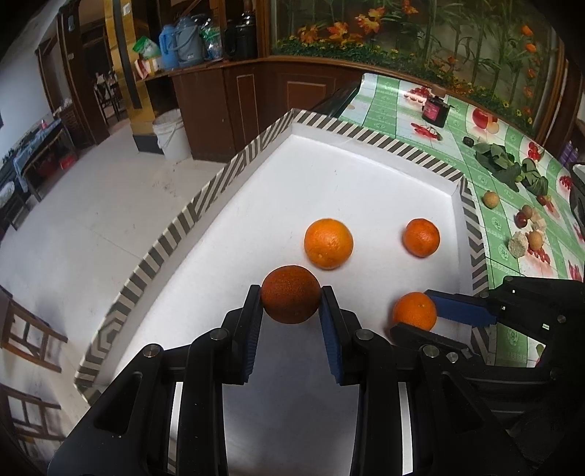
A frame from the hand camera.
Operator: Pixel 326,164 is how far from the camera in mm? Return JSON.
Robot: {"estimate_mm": 234}
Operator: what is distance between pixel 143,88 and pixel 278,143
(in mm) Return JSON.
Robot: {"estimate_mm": 1842}
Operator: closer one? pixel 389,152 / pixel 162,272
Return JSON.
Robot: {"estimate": "pixel 162,272"}
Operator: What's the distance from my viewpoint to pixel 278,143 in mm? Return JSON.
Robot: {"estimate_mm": 239}
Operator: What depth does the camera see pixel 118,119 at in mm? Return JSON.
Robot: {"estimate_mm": 2599}
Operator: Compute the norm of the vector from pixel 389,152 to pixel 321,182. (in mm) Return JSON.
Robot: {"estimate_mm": 96}
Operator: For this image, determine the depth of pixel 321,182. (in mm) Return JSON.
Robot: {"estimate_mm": 215}
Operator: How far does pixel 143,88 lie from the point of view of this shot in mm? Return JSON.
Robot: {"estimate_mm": 1199}
